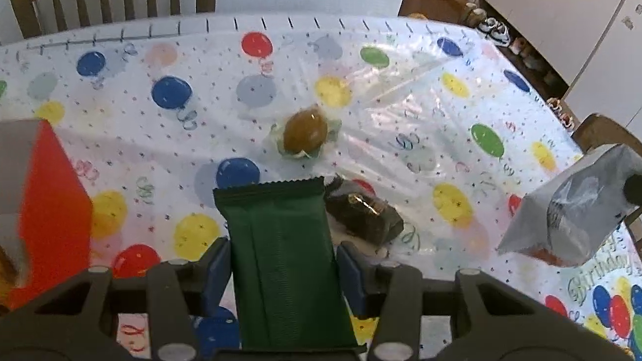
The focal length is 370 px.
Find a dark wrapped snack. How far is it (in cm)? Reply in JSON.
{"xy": [364, 216], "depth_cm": 27.5}
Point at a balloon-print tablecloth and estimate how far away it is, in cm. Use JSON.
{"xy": [443, 102], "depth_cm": 42.3}
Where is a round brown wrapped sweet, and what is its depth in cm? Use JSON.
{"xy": [304, 132], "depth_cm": 33.2}
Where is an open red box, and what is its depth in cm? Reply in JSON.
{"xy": [53, 191], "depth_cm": 20.1}
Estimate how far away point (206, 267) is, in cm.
11.2
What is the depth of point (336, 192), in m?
0.293
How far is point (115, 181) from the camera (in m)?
0.301
